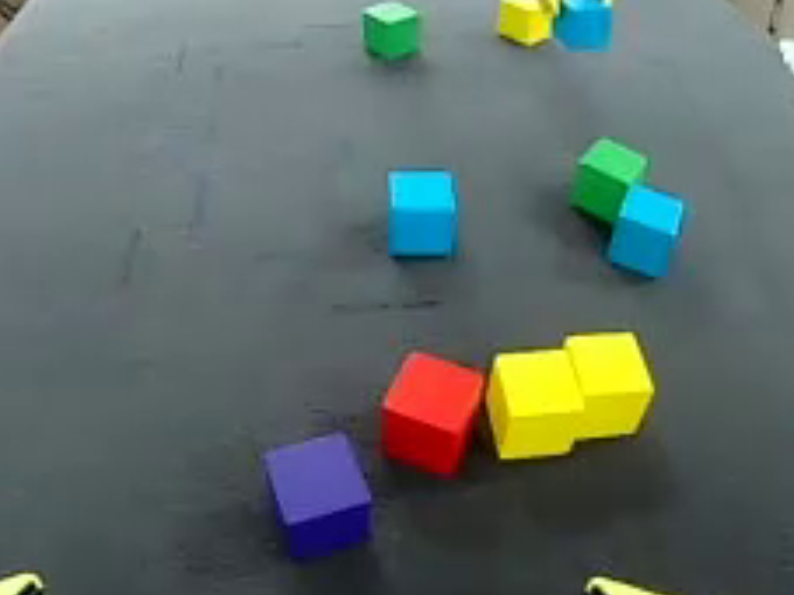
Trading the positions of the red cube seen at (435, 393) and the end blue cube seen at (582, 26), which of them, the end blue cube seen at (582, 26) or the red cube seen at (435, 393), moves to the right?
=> the red cube
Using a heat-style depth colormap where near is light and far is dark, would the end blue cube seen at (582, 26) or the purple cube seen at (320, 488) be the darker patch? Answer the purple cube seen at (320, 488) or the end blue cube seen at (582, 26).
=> the end blue cube
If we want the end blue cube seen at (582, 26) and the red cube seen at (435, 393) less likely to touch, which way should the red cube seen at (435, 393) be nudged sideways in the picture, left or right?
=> left
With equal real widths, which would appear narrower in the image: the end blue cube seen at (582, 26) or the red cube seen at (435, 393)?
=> the end blue cube
